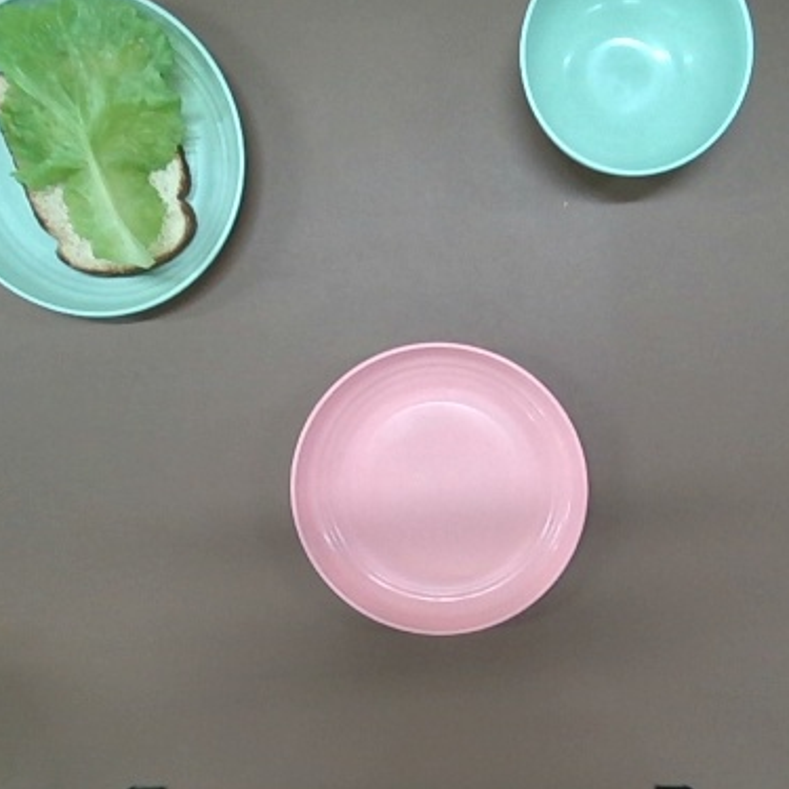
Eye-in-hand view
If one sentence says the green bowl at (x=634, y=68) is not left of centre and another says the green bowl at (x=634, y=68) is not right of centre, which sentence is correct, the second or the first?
the first
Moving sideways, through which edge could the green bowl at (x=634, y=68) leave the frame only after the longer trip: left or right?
left
